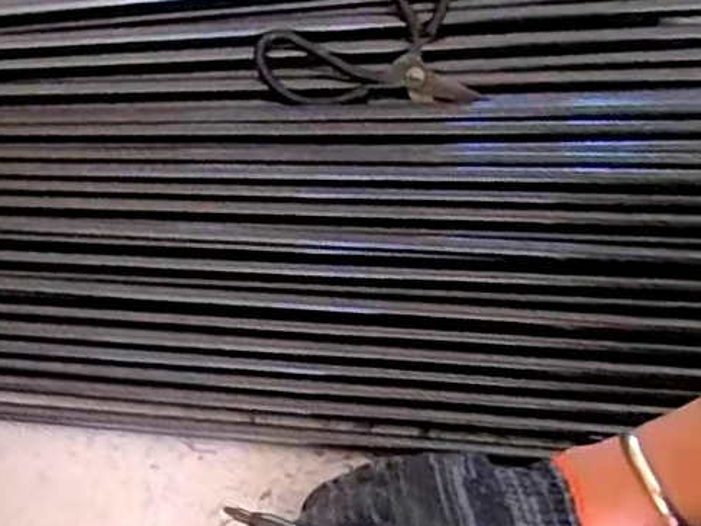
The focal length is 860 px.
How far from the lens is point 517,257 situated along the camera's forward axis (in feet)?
1.812

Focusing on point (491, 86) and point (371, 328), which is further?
point (491, 86)

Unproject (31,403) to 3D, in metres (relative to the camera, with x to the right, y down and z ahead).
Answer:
(-0.206, 0.090, 0.538)

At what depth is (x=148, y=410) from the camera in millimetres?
540

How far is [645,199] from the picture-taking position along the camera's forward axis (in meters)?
0.564

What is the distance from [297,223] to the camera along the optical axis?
22.35 inches

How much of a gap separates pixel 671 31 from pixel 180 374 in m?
0.454

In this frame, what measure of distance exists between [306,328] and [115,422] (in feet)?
0.442

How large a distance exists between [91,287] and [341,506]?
221 millimetres

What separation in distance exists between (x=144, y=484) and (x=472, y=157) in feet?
0.979

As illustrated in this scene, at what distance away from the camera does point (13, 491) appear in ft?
1.690

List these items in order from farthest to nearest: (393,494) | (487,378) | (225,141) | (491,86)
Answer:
(491,86)
(225,141)
(487,378)
(393,494)

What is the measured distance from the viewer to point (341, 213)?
1.870 ft

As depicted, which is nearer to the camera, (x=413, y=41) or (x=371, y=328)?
(x=371, y=328)

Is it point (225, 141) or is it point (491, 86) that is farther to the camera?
point (491, 86)

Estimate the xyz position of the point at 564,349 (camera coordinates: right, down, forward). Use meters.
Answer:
(0.129, 0.052, 0.544)

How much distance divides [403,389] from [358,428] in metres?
0.037

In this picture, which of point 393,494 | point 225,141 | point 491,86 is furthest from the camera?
point 491,86

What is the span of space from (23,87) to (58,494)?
0.312 meters

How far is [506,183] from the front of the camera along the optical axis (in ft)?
1.871

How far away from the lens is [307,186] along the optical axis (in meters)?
0.576

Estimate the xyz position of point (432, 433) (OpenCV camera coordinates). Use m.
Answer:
(0.047, 0.103, 0.532)

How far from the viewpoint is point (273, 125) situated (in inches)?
24.26
